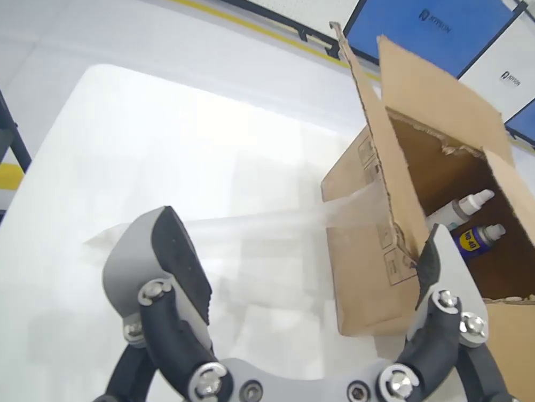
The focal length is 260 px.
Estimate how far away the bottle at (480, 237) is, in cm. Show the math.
True size: about 3.9 cm
Edges: (475, 226), (487, 250)
Size in the image = sqrt((487 - 475)^2 + (250 - 226)^2) = 27 px
Distance = focal length * true size / size in the image = 260 * 3.9 / 27 = 37.6 cm
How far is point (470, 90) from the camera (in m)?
0.42
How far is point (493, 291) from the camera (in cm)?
39.6
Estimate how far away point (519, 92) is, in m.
2.99
